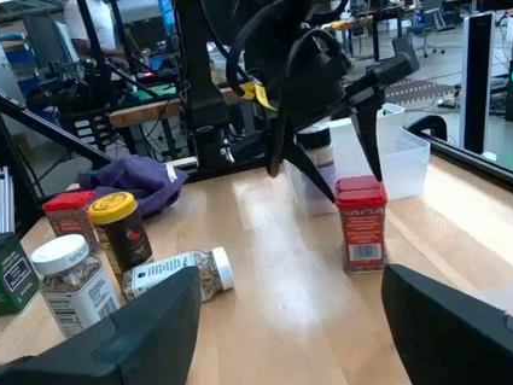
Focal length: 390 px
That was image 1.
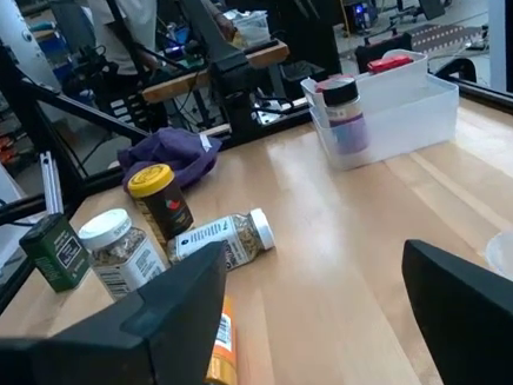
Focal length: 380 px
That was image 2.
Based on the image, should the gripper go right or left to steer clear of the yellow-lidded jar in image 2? right
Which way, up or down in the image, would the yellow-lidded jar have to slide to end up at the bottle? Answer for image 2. down
